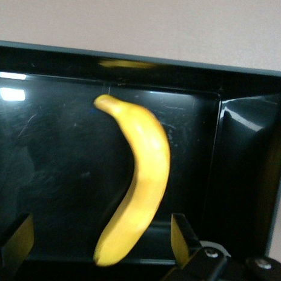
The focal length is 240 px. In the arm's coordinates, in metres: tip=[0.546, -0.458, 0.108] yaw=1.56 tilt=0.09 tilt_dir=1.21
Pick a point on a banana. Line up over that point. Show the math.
Banana: at (142, 172)
Spot straight below the gripper: (100, 181)
Gap right in the image: about 0.043 m
Gap up in the image: about 0.018 m
Image right, in the arm's axes = (cos(yaw), sin(yaw)) = (cos(1.56), sin(1.56)) = (0.011, 1.000)
Image up, in the arm's axes = (-sin(yaw), cos(yaw)) = (-1.000, 0.011)
Move = gap right * image right + gap up * image up = 0.043 * (0.011, 1.000) + 0.018 * (-1.000, 0.011) = (-0.018, 0.043) m
New position = tip + move = (0.546, -0.458) + (-0.018, 0.043) = (0.528, -0.415) m
Distance to move = sqrt((-0.018)^2 + 0.043^2) = 0.047 m
Lined up to begin with (within 0.02 m)? 0.047 >= 0.02, so no
